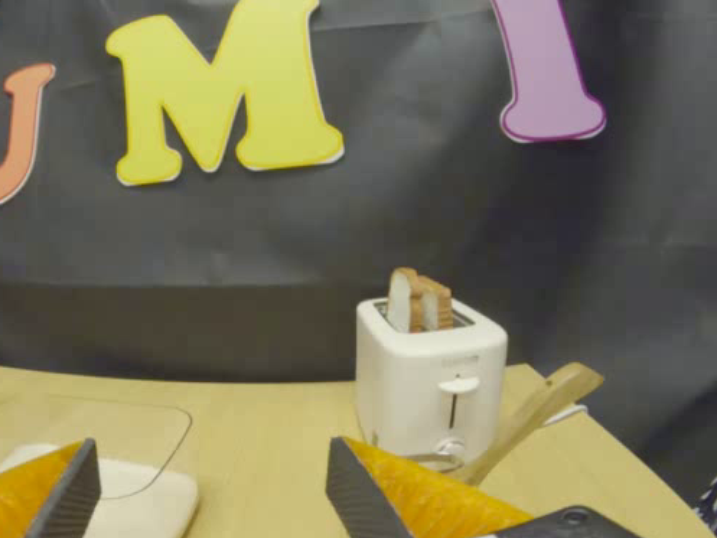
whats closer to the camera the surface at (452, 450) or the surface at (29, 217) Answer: surface at (452, 450)
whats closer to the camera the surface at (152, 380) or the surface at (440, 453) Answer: surface at (440, 453)
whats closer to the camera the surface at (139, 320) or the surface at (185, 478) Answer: surface at (185, 478)
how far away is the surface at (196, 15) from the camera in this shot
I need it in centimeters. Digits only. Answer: 61.8
